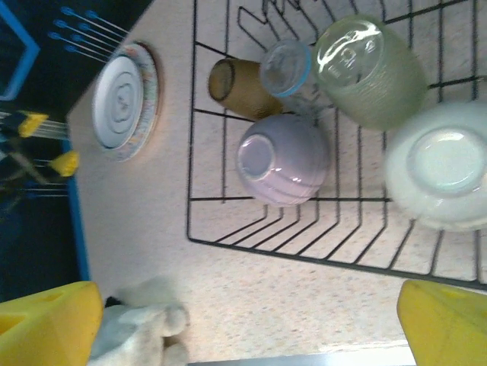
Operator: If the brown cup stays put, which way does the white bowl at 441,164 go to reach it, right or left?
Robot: left
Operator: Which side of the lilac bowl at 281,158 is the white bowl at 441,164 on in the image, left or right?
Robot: right
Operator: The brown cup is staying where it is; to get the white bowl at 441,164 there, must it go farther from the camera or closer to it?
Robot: farther
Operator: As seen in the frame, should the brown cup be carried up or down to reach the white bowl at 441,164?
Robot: down
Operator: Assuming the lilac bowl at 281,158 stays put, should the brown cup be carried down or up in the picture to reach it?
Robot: down
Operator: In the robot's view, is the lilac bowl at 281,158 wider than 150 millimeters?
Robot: no
